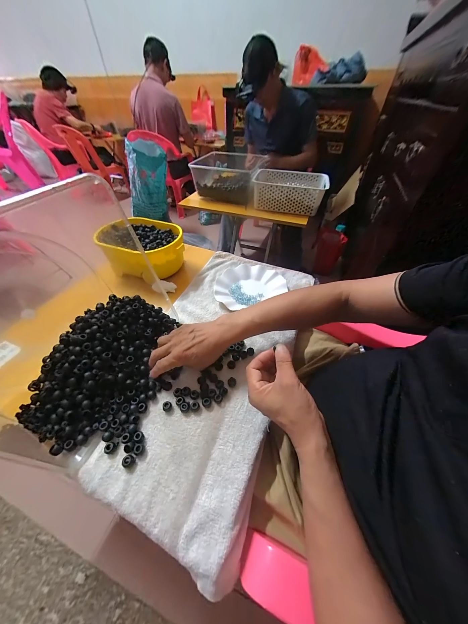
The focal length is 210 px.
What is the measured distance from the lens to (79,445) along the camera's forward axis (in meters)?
0.31

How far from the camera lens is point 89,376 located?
33.4 centimetres

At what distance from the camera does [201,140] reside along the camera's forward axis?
1947mm

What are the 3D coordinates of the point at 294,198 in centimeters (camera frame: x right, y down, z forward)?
(25.1, -47.4, 85.9)

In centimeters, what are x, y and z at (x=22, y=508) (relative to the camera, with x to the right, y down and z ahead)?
(-63.8, 59.3, 62.2)

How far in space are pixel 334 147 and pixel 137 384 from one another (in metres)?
1.97

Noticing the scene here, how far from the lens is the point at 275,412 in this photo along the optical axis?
0.26 meters

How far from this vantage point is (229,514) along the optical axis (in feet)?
0.87

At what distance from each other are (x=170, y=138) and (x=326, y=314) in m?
2.17

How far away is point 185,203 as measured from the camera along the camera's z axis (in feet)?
3.35

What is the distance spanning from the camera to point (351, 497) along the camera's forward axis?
0.24 m

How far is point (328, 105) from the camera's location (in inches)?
54.89

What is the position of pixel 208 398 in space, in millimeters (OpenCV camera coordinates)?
(-44, 150, 356)

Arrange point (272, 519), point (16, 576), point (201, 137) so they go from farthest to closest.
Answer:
1. point (201, 137)
2. point (16, 576)
3. point (272, 519)

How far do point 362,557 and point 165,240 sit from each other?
64.6 centimetres

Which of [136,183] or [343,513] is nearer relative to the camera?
[343,513]

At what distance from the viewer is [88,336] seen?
0.36 m

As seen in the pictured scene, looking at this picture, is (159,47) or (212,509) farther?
(159,47)

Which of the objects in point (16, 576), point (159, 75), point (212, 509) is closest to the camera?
point (212, 509)

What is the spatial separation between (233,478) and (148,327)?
0.968ft

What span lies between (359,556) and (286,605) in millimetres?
110

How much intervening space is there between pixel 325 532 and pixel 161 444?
23.2cm

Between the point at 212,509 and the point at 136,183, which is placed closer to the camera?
the point at 212,509
